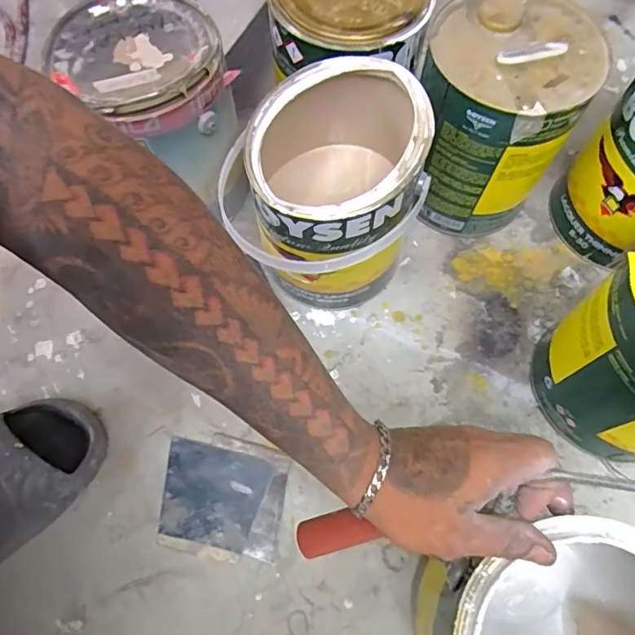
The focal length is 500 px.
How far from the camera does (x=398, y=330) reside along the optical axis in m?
0.57

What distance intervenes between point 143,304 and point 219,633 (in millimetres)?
387

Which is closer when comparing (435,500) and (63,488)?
(435,500)

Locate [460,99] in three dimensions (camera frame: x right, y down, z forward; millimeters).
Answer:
(129, -197, 445)

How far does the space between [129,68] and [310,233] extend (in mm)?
228

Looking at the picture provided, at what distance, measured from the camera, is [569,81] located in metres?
0.44

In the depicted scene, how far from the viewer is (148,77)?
441 millimetres

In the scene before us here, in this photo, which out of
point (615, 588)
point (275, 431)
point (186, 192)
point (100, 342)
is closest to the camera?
point (186, 192)

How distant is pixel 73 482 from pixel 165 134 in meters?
0.34

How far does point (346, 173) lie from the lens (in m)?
0.56

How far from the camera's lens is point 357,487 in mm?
280

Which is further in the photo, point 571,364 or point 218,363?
point 571,364

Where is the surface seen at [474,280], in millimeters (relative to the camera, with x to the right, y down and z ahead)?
(187, -45, 593)

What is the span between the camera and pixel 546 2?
19.04 inches

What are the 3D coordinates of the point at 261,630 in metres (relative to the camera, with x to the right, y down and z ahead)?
(-0.052, 0.287, 0.464)

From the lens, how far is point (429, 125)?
0.42 m

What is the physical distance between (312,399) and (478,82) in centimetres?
34.0

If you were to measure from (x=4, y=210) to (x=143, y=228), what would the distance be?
0.05 meters

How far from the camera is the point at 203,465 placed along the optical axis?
0.52m

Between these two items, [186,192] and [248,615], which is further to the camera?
[248,615]

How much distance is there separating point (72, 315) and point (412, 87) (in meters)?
0.44

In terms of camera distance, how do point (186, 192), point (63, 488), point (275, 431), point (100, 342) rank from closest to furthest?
point (186, 192), point (275, 431), point (63, 488), point (100, 342)

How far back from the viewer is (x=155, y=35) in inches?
18.07
